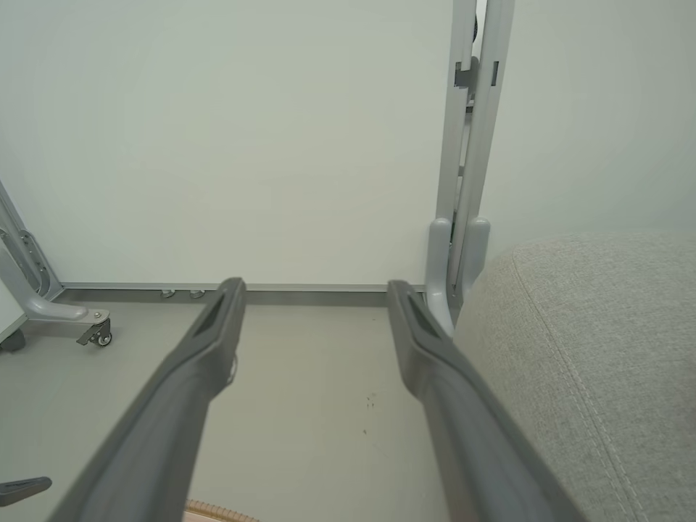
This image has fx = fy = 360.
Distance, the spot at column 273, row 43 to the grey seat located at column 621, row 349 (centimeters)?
62.1
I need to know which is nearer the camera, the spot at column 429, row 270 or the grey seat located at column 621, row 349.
grey seat located at column 621, row 349
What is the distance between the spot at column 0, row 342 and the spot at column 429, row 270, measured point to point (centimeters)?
99.2
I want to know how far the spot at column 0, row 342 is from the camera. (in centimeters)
68.5
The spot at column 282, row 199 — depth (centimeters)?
72.8
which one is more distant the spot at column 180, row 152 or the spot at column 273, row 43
spot at column 180, row 152
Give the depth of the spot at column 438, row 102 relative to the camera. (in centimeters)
62.8
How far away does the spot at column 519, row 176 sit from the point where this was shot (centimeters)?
67.9
